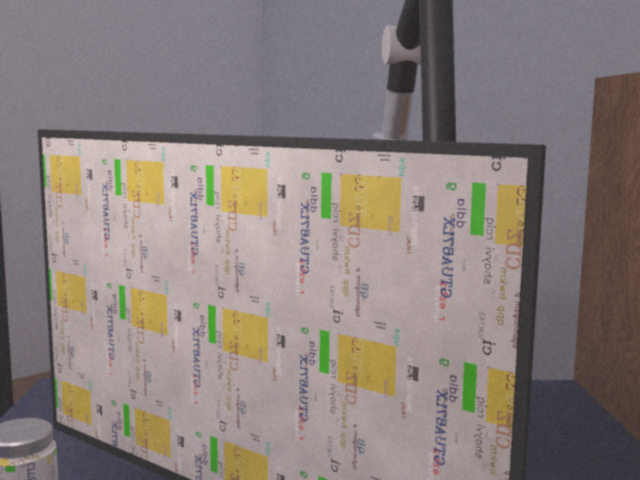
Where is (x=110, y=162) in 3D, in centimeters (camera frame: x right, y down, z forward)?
(-21.2, -7.8, 73.1)

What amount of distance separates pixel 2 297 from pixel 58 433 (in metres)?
1.22

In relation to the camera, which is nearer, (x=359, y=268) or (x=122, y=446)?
(x=359, y=268)

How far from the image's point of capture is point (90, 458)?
957 millimetres

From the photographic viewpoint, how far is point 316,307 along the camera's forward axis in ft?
1.96

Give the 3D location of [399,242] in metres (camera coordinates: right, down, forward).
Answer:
(0.060, 0.002, 0.541)

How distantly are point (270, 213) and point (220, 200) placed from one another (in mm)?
59

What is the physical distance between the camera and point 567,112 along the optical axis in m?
2.75

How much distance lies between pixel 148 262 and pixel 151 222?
1.65 inches

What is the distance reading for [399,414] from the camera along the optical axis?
561 mm

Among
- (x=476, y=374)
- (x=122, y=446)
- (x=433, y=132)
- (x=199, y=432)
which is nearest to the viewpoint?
(x=476, y=374)

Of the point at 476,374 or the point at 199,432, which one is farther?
the point at 199,432

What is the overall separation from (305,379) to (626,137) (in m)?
0.71

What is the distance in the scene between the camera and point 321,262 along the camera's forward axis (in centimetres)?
58.7

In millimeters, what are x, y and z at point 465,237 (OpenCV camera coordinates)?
(102, -2, 508)

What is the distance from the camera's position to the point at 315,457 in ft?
2.03

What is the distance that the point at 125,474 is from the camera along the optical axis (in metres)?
0.92

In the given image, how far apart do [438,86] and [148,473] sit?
0.62 meters

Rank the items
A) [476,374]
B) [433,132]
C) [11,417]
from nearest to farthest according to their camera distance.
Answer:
[476,374] → [433,132] → [11,417]

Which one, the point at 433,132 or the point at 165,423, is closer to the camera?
the point at 165,423

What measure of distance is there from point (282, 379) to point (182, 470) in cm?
18.0

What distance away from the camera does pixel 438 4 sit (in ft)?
3.05

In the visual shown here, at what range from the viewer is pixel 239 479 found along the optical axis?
678 millimetres
